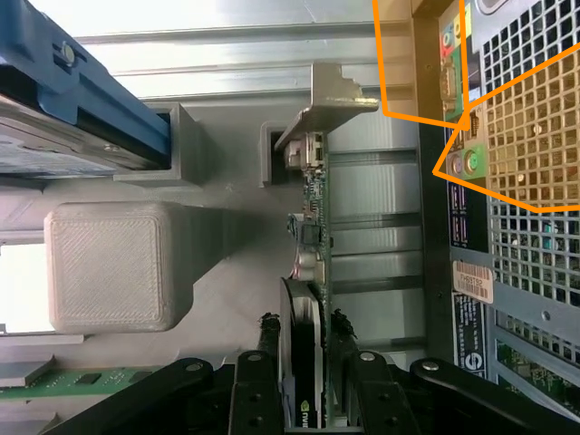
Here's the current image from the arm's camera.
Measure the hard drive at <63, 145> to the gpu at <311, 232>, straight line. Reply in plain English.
It's about 3.7 inches.
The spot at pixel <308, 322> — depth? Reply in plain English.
Maybe 5.4 inches.
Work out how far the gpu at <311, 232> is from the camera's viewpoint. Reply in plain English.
Approximately 5.7 inches.
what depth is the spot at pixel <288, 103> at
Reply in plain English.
Somewhere near 8.5 inches.
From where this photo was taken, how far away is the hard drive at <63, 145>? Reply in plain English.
I'd estimate 4.7 inches.
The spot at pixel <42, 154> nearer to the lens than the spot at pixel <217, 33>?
yes
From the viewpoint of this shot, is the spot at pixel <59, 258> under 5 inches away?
yes
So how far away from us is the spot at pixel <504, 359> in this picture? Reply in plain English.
It's roughly 7.6 inches from the lens.
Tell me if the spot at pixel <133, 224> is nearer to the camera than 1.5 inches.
no
